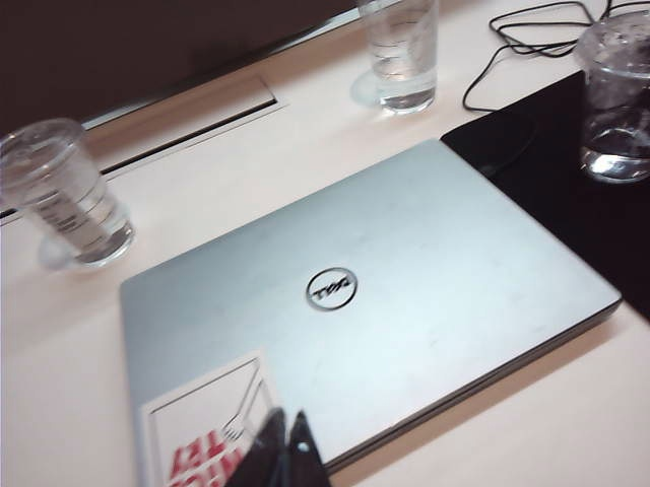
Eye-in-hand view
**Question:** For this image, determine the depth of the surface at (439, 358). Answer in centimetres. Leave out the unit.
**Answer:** 29.7

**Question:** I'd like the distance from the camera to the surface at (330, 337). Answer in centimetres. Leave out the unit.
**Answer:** 32.5

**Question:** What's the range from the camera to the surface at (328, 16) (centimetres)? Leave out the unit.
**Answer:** 68.8

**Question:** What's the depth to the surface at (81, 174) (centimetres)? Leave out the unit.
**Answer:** 40.5

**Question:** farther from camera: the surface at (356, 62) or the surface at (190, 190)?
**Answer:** surface at (356, 62)

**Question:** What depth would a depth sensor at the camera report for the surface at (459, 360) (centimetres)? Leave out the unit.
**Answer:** 29.3

